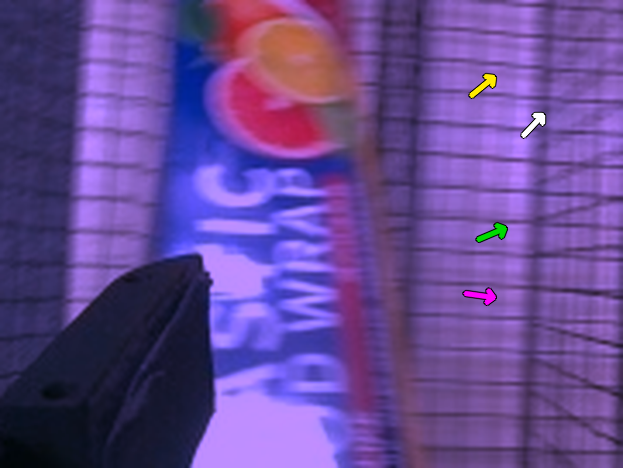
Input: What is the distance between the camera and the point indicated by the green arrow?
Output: 328 mm
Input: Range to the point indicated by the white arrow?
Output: 330 mm
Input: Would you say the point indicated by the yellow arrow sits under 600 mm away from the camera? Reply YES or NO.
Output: YES
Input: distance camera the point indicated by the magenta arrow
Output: 328 mm
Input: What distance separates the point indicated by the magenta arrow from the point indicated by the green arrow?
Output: 31 mm
